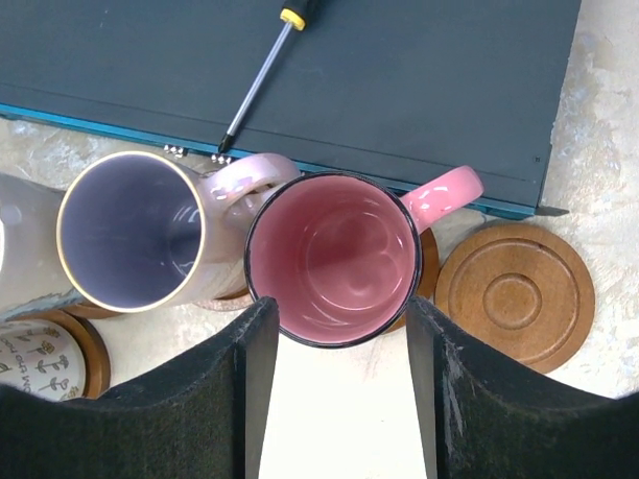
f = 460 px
Q1. Working rightmost-first in the camera view, which should be grasped before the other, the purple-lined cup at x=155, y=221 or the pink cup at x=333, y=244?
A1. the pink cup

Q2. If the picture were rotated 90 degrees clockwise, would the pink cup at x=333, y=244 appear below or above the purple-lined cup at x=155, y=221?
A2. below

Q3. Which direction, left or right, would a camera pan that heads toward the coaster at x=515, y=294?
A3. right

